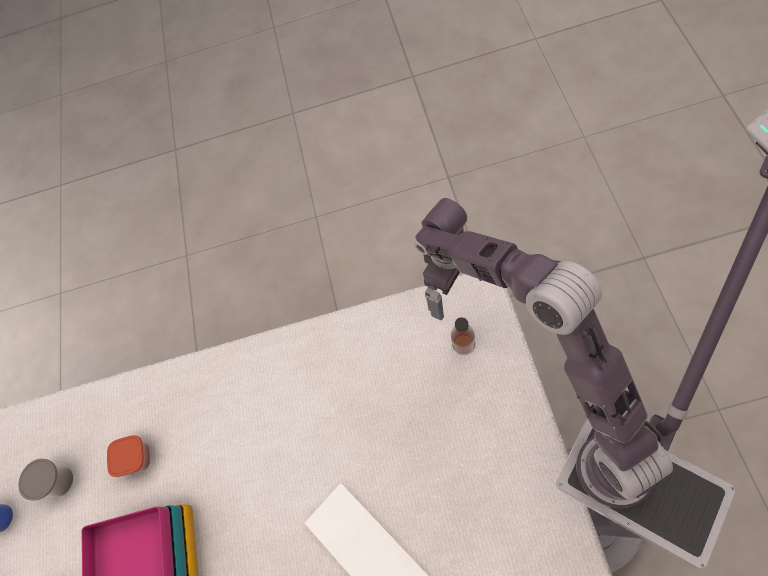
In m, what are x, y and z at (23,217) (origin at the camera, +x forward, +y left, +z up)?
(2.727, 1.745, 0.341)

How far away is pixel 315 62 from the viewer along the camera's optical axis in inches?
110.74

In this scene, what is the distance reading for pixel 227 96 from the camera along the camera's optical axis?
2.819 metres

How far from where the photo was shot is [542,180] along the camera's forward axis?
235.5 cm

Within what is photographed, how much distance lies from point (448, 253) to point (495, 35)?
225.4 cm

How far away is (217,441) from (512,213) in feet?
4.891

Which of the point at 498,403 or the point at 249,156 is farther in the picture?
the point at 249,156

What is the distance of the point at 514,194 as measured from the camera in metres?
2.350

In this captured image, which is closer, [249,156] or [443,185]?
[443,185]

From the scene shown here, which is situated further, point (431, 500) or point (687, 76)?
point (687, 76)

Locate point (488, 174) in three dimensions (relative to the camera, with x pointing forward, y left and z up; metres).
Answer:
(2.407, -0.447, 0.485)

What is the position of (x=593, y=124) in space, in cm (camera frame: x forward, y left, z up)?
(242.0, -90.0, 70.2)

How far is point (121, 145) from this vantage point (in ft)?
9.204

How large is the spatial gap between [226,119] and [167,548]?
2.112 metres

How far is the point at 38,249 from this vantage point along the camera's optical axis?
2637 mm

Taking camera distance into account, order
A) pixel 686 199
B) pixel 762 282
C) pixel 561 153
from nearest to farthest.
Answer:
1. pixel 762 282
2. pixel 686 199
3. pixel 561 153

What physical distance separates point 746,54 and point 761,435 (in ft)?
5.357

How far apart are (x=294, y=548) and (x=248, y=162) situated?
186.0cm

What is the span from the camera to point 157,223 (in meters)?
2.585

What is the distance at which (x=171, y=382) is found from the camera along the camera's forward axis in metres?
1.461

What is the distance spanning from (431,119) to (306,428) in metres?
1.686

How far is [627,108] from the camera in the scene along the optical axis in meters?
2.423

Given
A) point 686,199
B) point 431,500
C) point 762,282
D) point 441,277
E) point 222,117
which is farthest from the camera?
point 222,117
